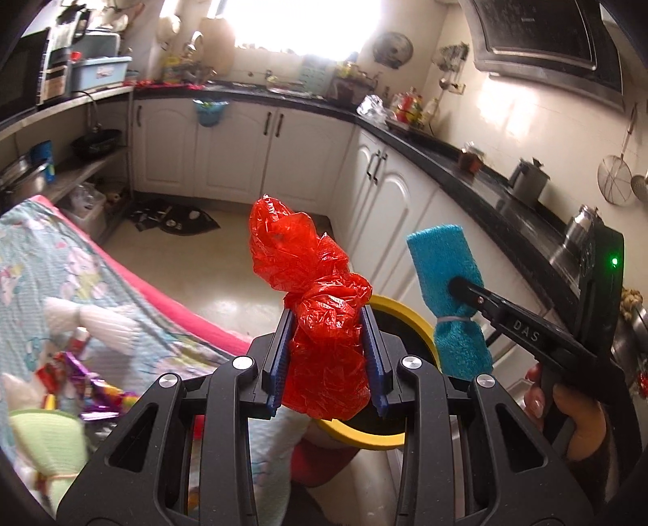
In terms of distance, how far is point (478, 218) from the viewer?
40.4 centimetres

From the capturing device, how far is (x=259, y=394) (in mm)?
66

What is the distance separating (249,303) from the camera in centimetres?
100.3

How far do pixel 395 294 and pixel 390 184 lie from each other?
1.212ft

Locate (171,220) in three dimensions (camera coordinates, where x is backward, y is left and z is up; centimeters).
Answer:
(-121.9, 86.4, 21.4)

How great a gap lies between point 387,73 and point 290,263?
1903 mm

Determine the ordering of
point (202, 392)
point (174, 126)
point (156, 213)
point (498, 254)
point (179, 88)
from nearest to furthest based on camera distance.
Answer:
1. point (202, 392)
2. point (498, 254)
3. point (179, 88)
4. point (174, 126)
5. point (156, 213)

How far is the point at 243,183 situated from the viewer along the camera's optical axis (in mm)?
1324

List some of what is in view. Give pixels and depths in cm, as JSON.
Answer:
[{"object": "crumpled red plastic bag", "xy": [316, 307], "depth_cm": 10.9}]

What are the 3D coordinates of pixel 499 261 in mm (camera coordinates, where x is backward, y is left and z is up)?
(-355, -304, -7)

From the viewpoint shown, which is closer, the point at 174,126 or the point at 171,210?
the point at 174,126

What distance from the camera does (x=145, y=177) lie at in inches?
45.89

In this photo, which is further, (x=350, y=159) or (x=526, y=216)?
(x=350, y=159)

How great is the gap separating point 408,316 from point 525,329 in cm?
33.1

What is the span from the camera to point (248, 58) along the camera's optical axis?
126.0cm

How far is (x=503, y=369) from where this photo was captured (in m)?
0.300

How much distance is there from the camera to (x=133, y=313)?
9.03 inches

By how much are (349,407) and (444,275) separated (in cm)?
15.1
